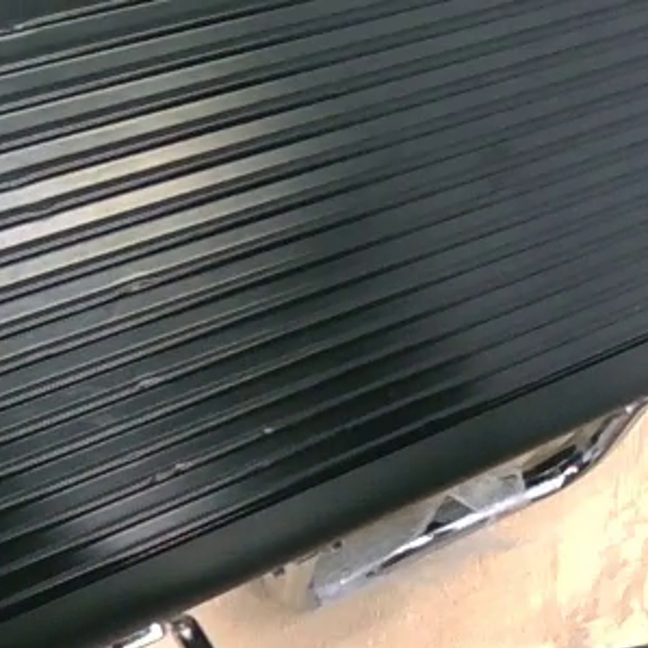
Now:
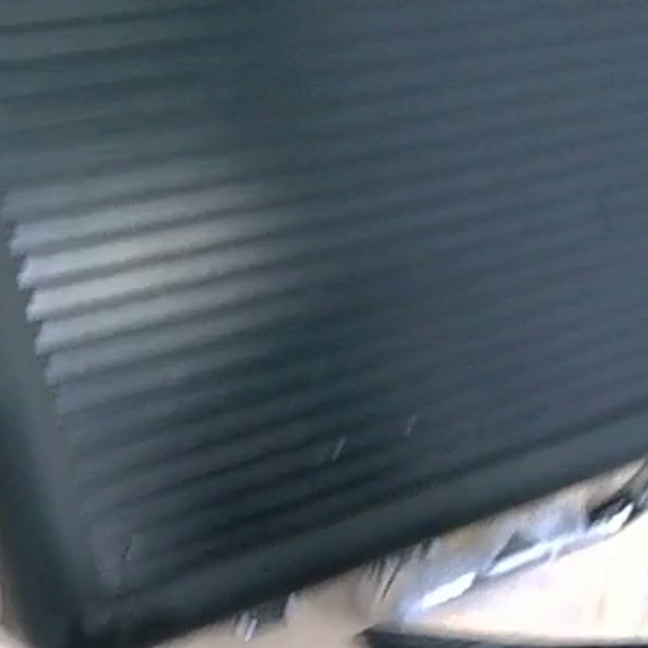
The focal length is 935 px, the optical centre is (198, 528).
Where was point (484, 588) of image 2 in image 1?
[413, 560]
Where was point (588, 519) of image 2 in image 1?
[525, 480]
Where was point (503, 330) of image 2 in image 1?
[379, 311]
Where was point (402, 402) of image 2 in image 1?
[259, 404]
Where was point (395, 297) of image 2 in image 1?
[243, 288]
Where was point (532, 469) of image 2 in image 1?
[422, 460]
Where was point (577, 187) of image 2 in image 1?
[464, 136]
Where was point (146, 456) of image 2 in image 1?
out of view
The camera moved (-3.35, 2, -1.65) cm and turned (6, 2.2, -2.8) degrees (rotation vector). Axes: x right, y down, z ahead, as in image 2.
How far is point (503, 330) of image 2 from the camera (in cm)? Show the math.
Match in image 1: (379, 311)
Lens distortion: small
With the camera's turn undone = (379, 311) rotated by (-6, -2.2, 2.8) degrees = (347, 421)
Parallax in x = 347 - 503 = -156 px
Pixels from centre = 347 - 198 = 149 px
Depth = (focal length * move right - pixels from centre * move ahead) / parallax = (935 * (-3.35) - 149 * (-1.65)) / (-156) = (-3132.25 - (-245.85)) / (-156) = -2886.4 / (-156) = 18.5 cm
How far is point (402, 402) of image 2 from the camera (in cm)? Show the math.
Match in image 1: (259, 404)
Lens distortion: small
With the camera's turn undone = (259, 404) rotated by (-6, -2.2, 2.8) degrees = (226, 505)
Parallax in x = 226 - 402 = -176 px
Pixels from centre = 226 - 198 = 28 px
Depth = (focal length * move right - pixels from centre * move ahead) / parallax = (935 * (-3.35) - 28 * (-1.65)) / (-176) = (-3132.25 - (-46.2)) / (-176) = -3086.05 / (-176) = 17.5 cm
